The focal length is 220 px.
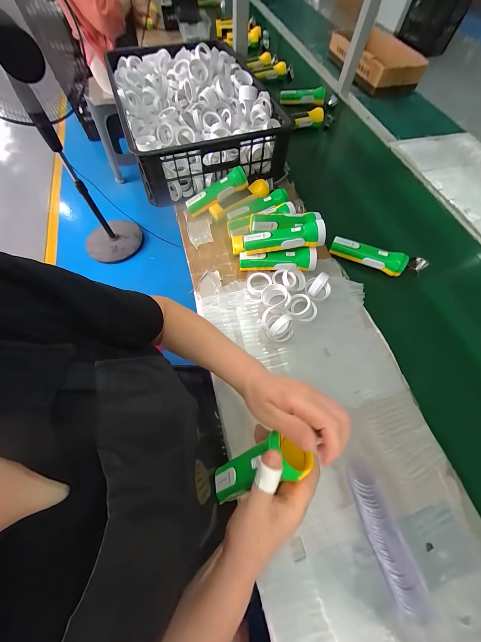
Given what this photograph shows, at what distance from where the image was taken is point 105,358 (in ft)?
0.72

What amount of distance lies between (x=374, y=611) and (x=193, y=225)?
29.15 inches

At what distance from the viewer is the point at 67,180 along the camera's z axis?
1890 mm

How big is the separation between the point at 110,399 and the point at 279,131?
0.67m

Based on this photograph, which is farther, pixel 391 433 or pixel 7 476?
pixel 391 433

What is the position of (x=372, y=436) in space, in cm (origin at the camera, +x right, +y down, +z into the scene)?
(21.8, 19.1, 37.2)

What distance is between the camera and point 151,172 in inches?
20.13

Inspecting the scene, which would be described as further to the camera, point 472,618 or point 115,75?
point 115,75

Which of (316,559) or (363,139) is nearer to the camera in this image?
(316,559)

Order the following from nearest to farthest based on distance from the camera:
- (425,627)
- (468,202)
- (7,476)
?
(7,476), (425,627), (468,202)

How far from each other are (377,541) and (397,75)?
1.41 metres

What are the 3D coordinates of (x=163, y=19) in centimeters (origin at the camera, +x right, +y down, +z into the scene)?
(-39.9, -156.0, 116.1)

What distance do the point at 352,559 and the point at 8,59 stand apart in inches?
56.90

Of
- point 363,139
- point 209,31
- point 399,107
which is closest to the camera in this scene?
point 363,139

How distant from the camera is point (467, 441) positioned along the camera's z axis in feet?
2.10

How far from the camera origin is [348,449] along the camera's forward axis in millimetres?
366

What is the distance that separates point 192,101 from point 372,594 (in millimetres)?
1090

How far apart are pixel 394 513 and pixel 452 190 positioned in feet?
2.72

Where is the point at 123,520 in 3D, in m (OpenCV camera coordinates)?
(-0.088, 0.149, 0.168)

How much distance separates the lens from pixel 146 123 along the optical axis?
607 mm

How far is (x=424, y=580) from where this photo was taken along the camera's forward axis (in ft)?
0.98

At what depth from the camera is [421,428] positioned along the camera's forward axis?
0.38 meters

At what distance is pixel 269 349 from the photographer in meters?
0.44
